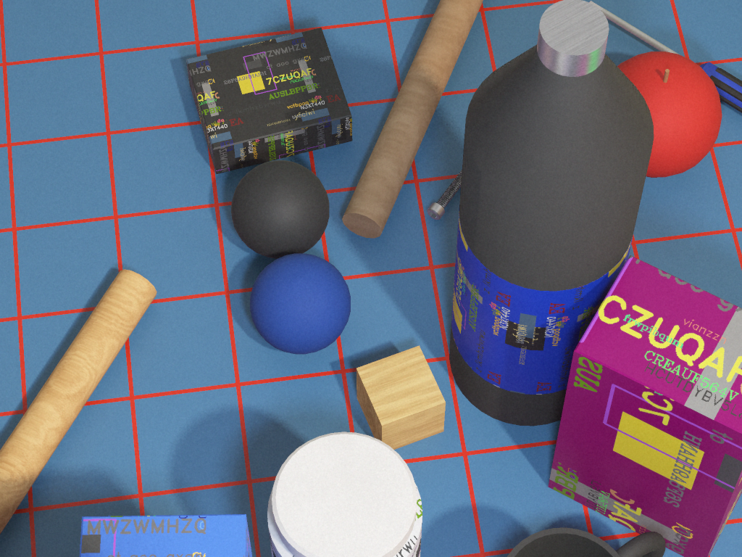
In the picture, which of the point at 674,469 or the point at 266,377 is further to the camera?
the point at 266,377

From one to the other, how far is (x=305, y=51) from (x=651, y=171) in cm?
22.1

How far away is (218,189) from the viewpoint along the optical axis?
3.883ft

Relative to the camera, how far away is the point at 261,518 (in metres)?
1.08

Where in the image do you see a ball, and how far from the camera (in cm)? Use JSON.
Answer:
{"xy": [280, 209], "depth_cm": 111.5}

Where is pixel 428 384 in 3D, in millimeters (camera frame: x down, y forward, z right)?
(57, 1078, 31)

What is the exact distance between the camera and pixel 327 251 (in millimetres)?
1163

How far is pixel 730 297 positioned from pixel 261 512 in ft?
0.98

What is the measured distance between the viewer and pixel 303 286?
1087 mm

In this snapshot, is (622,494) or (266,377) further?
(266,377)

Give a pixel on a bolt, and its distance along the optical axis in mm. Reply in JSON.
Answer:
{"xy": [445, 199], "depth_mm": 1172}

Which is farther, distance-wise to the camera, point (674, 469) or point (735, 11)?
point (735, 11)

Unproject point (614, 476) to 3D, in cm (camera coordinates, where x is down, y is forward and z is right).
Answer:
(10.3, 103.3, 12.7)

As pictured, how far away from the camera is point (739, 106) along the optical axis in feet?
3.94

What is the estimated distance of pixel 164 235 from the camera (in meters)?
1.17

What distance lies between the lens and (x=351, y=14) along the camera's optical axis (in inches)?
49.08

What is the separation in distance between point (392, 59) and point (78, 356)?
0.926ft

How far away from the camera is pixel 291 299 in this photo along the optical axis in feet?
3.56

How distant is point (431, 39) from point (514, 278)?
0.921 ft
